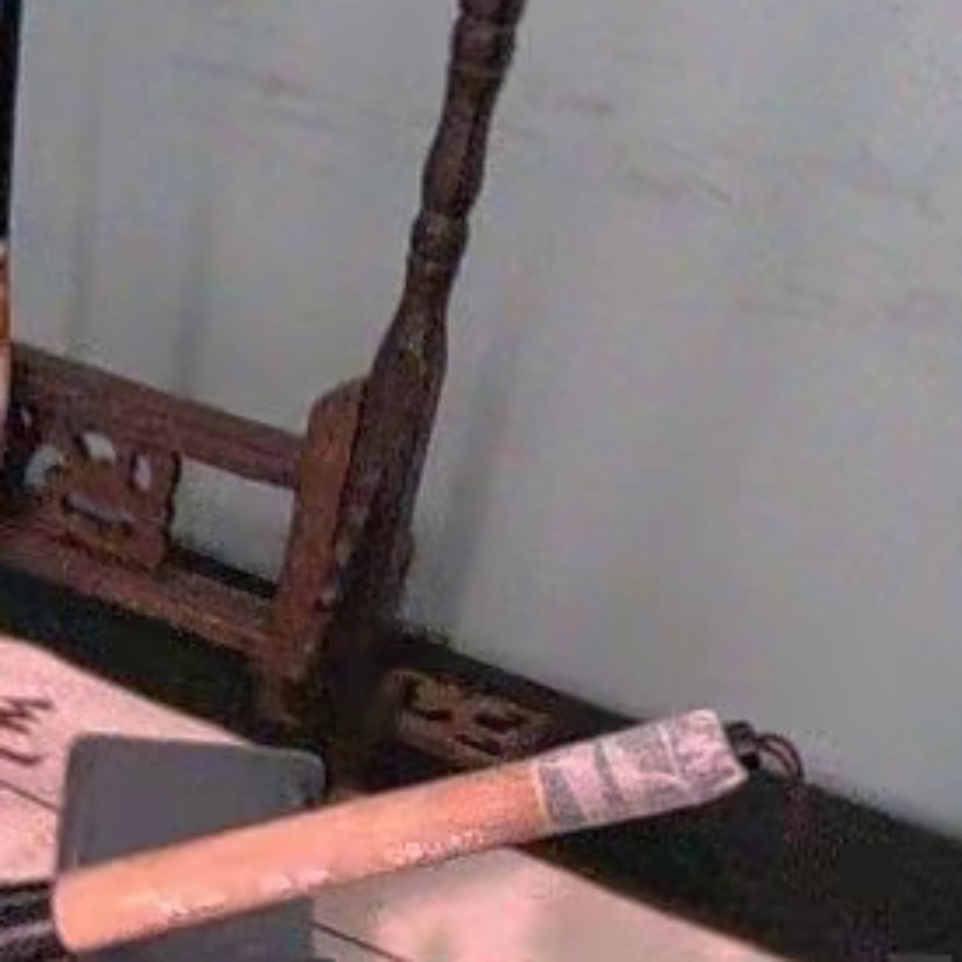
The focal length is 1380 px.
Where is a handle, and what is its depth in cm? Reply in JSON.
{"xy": [673, 764], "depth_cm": 22.0}
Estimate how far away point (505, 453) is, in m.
0.44
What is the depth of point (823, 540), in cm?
42.0
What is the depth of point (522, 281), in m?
0.42
